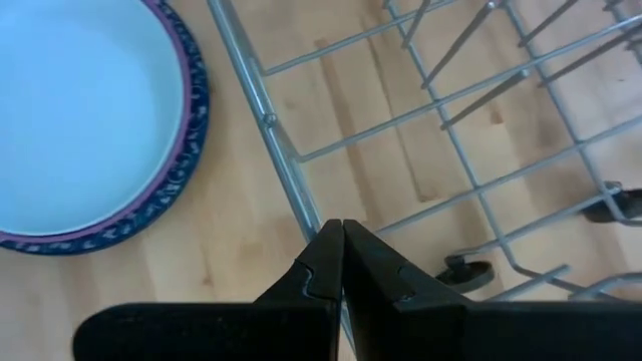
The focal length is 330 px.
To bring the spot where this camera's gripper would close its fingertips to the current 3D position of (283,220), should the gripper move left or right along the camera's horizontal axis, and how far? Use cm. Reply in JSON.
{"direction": "left", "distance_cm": 4.0}

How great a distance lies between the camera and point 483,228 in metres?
0.262

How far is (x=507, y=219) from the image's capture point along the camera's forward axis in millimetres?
262

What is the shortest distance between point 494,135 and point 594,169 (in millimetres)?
87

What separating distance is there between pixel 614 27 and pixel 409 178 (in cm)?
21.6

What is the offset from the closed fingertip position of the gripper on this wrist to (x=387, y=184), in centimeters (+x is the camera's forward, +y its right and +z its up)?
(15.5, 4.4, 1.4)

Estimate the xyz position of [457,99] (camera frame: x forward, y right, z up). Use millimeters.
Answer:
(270, 114, 65)

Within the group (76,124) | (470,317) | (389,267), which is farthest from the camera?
(76,124)

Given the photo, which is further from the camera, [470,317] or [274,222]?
[274,222]

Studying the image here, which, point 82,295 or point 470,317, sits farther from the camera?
point 82,295

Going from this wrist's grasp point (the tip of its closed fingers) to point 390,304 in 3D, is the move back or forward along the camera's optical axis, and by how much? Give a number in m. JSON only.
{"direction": "back", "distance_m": 0.050}

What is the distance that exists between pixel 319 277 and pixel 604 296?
0.302m

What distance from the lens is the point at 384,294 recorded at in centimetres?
6.2

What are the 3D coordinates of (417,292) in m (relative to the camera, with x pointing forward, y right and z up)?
(0.062, 0.019, -0.022)

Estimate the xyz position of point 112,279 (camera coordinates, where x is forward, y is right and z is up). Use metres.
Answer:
(0.256, -0.163, -0.079)

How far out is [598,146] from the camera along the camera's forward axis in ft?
0.875

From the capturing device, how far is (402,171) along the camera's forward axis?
0.868 ft

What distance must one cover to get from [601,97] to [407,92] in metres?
0.161

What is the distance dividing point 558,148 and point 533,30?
0.335 ft

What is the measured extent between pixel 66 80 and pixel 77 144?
4.9cm

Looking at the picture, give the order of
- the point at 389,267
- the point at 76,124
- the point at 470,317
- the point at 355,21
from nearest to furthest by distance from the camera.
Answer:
the point at 470,317 < the point at 389,267 < the point at 76,124 < the point at 355,21

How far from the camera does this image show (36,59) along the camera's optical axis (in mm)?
238

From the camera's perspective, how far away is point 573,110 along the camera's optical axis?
269 millimetres

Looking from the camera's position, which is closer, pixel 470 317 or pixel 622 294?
pixel 470 317

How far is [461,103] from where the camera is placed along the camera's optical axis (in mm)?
270

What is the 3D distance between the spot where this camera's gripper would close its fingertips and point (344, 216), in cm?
15.3

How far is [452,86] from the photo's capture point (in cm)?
27.0
